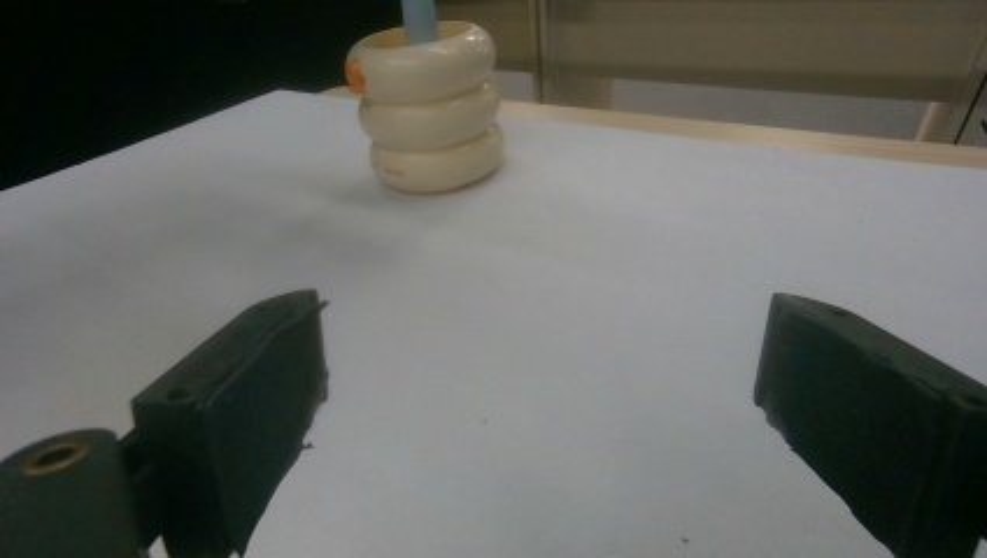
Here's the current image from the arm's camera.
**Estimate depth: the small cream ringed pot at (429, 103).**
0.328 meters

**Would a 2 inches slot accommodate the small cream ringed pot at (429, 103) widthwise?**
nope

